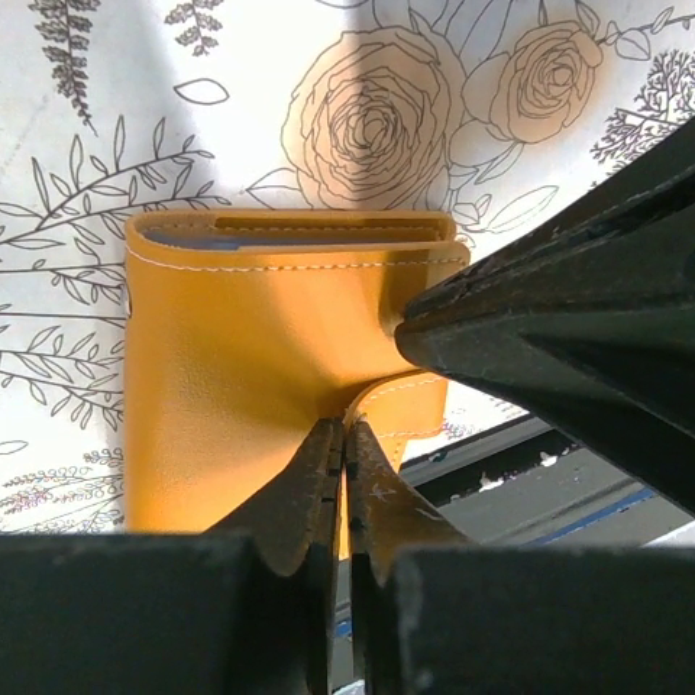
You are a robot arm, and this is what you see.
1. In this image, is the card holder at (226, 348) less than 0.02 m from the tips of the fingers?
No.
